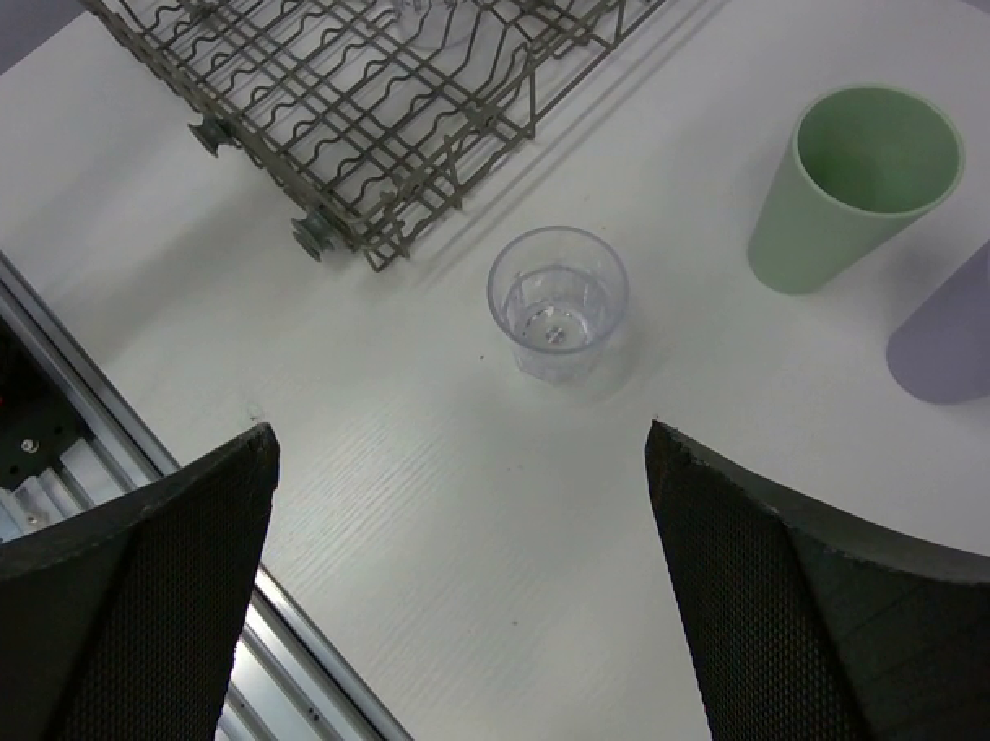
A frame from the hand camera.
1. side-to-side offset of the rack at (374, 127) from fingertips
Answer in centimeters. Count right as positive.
-7.2
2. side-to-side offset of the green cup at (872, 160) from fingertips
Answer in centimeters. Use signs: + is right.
25.2
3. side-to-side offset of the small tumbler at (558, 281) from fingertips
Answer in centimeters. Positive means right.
6.8
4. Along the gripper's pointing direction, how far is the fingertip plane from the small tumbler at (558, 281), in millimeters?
245
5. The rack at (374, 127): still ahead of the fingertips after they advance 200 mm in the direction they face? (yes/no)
Yes.
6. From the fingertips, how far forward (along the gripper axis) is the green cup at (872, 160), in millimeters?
257
